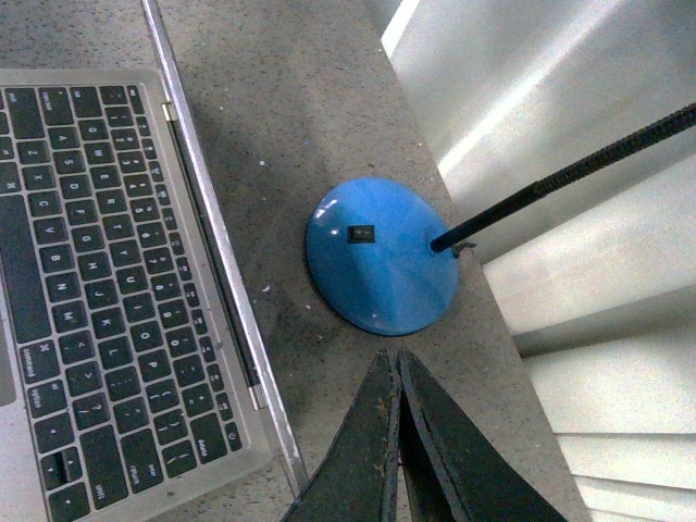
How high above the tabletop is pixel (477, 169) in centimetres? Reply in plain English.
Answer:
Pixel (477, 169) is 4.1 cm above the tabletop.
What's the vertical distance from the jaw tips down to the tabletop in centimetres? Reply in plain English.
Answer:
The fingertips are 21.1 cm off the tabletop.
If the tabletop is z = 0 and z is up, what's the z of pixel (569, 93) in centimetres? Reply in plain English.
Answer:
Measured up from the tabletop, pixel (569, 93) is at 14.7 cm.
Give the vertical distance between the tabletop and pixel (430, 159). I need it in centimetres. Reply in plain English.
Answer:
Measured up from the tabletop, pixel (430, 159) is at 0.0 cm.
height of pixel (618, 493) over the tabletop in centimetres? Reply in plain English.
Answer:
Measured up from the tabletop, pixel (618, 493) is at 3.9 cm.
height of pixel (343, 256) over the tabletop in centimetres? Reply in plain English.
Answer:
Pixel (343, 256) is 2.0 cm above the tabletop.
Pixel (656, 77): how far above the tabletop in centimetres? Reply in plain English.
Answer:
Pixel (656, 77) is 19.1 cm above the tabletop.
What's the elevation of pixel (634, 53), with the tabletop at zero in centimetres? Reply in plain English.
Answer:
Measured up from the tabletop, pixel (634, 53) is at 19.2 cm.
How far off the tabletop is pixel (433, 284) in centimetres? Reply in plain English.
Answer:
Relative to the tabletop, the height of pixel (433, 284) is 2.0 cm.
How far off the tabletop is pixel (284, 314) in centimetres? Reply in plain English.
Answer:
Measured up from the tabletop, pixel (284, 314) is at 0.0 cm.
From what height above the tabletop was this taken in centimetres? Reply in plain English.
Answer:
The lens's height over the tabletop is 30.1 cm.
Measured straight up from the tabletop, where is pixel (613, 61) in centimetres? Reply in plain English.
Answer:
Measured up from the tabletop, pixel (613, 61) is at 18.0 cm.
